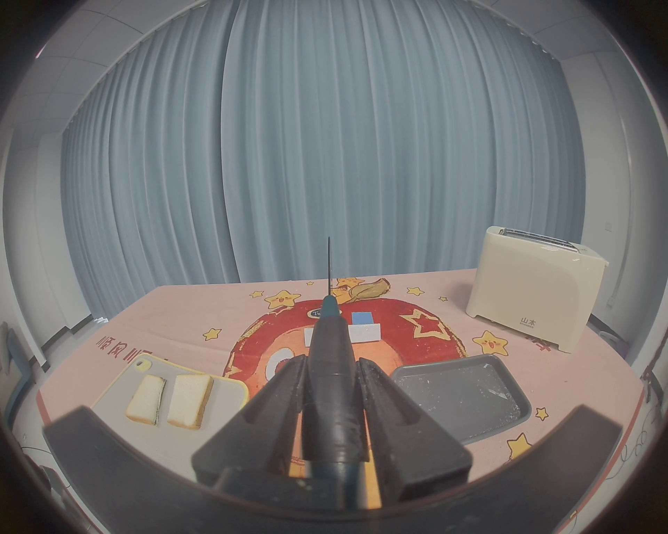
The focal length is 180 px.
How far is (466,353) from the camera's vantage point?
0.699 ft

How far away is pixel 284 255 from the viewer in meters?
1.002

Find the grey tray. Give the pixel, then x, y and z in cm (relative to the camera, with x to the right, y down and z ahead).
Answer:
(459,397), at (14.6, 15.1, 15.4)

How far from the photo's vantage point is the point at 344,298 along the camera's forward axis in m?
0.395

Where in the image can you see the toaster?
[535,285]

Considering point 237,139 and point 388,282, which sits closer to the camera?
point 388,282

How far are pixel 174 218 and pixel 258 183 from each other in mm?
641

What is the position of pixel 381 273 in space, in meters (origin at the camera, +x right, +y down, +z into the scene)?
(0.273, 0.037, 1.025)

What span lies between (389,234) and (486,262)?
726mm

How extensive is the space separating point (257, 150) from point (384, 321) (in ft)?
3.136

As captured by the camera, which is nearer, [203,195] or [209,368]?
[209,368]

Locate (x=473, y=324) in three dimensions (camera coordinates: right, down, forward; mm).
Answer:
(251, 102, 267)

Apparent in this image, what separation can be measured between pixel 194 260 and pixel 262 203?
2.022ft

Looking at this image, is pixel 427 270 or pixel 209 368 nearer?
pixel 209 368

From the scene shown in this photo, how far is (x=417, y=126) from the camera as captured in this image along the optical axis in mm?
721

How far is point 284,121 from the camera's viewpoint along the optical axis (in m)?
0.757

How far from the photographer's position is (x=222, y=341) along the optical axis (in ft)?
0.895

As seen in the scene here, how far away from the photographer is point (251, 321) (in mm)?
331

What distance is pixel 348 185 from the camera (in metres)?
0.861
